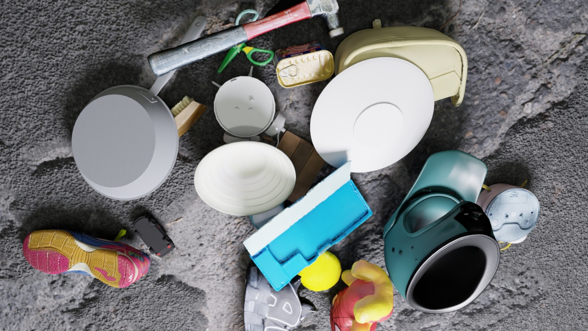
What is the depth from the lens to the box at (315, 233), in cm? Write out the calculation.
Edges: (258, 268), (357, 188)
True size across the view: about 23.9 cm
Size in pixels = sqrt((357 - 258)^2 + (268 - 188)^2) = 127 px
Focal length: about 420 px
Distance from the camera = focal length * true size / size in pixels = 420 * 23.9 / 127 = 79.0 cm
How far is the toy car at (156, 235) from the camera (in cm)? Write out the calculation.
Edges: (140, 216), (167, 254)
True size across the view: about 8.9 cm
Size in pixels = sqrt((167 - 140)^2 + (254 - 216)^2) = 47 px
Distance from the camera = focal length * true size / size in pixels = 420 * 8.9 / 47 = 79.5 cm
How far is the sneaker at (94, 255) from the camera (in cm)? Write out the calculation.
Edges: (23, 244), (148, 270)
True size across the view: about 24.2 cm
Size in pixels = sqrt((148 - 23)^2 + (270 - 244)^2) = 128 px
Distance from the camera = focal length * true size / size in pixels = 420 * 24.2 / 128 = 79.4 cm
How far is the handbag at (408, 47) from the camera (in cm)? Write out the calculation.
Edges: (339, 44), (467, 77)
True size across the view: about 23.8 cm
Size in pixels = sqrt((467 - 339)^2 + (77 - 44)^2) = 132 px
Distance from the camera = focal length * true size / size in pixels = 420 * 23.8 / 132 = 75.7 cm
